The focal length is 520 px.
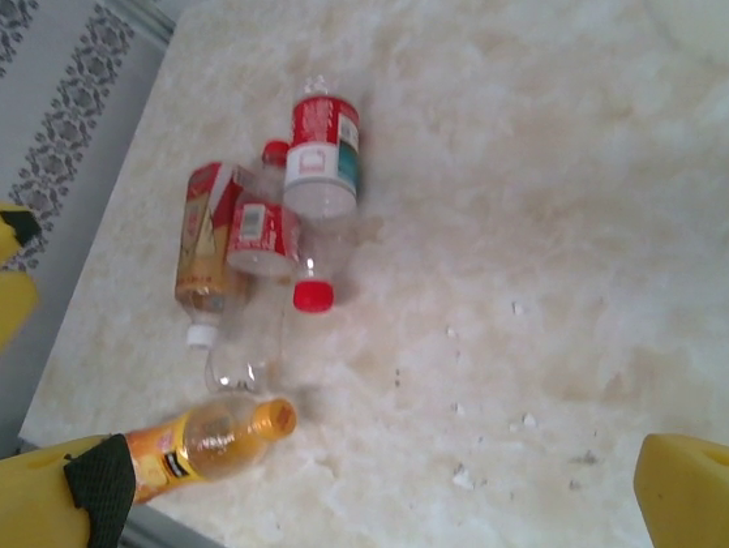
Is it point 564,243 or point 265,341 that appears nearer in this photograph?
point 564,243

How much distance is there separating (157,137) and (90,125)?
0.151m

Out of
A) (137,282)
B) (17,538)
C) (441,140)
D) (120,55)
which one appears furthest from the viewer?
(120,55)

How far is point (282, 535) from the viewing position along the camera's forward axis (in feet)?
1.293

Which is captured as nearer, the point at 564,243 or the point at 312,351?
the point at 564,243

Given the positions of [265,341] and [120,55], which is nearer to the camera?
[265,341]

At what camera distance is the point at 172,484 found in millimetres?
425

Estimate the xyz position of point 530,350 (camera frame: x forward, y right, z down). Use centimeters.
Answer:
(32.8, 10.7, 4.9)

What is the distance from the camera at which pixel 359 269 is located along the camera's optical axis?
0.439 m

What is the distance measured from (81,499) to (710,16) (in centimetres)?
36.0

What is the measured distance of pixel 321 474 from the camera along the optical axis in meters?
0.391

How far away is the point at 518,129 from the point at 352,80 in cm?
21.3

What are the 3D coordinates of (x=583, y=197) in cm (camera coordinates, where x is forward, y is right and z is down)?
(34.1, 14.8, -5.2)

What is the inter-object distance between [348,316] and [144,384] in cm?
28.0

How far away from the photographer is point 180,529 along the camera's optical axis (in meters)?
0.464

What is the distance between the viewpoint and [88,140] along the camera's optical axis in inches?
32.32

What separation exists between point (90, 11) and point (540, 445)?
2.995 feet

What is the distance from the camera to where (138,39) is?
88.3 centimetres

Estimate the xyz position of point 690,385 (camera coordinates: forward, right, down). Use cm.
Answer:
(27.0, 17.6, 6.0)

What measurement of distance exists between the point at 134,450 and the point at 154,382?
130mm

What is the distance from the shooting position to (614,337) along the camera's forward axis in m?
0.301

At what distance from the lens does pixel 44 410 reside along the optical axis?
26.65 inches

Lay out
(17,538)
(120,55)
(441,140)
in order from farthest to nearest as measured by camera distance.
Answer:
(120,55) > (441,140) > (17,538)
